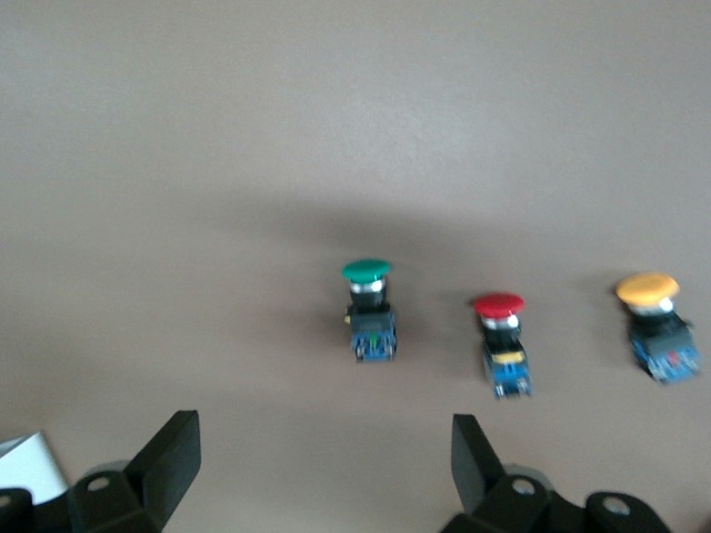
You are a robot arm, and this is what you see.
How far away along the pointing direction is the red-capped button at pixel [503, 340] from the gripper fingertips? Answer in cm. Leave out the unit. 17.1
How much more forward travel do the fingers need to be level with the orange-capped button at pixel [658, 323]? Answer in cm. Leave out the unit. 16.1
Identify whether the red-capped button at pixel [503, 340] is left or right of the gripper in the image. right
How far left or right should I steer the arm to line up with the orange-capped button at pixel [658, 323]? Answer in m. 0.242 to the right
